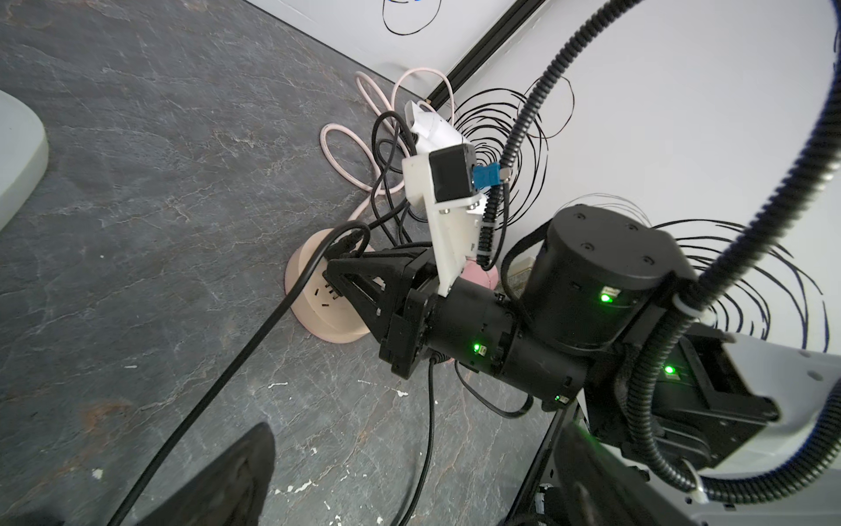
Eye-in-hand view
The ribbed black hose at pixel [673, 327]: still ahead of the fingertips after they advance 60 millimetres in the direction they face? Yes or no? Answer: No.
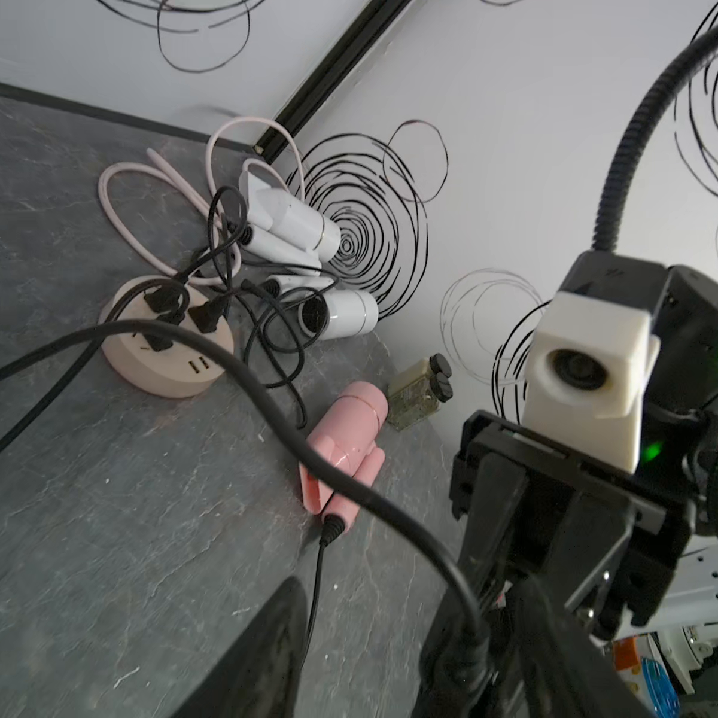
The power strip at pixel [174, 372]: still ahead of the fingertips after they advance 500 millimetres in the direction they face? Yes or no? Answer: No.
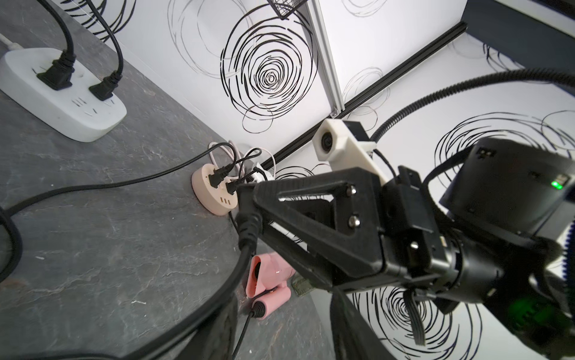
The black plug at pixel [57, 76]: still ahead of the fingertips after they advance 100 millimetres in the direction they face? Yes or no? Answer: Yes.
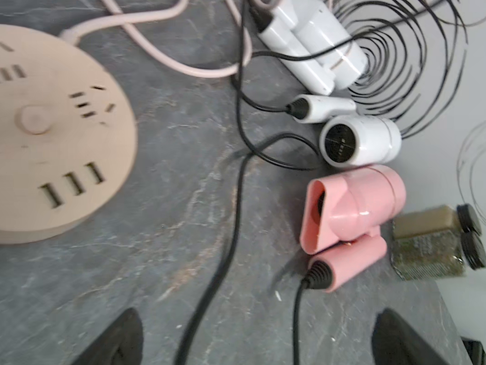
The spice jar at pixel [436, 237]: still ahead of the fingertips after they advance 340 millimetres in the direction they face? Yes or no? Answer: No.
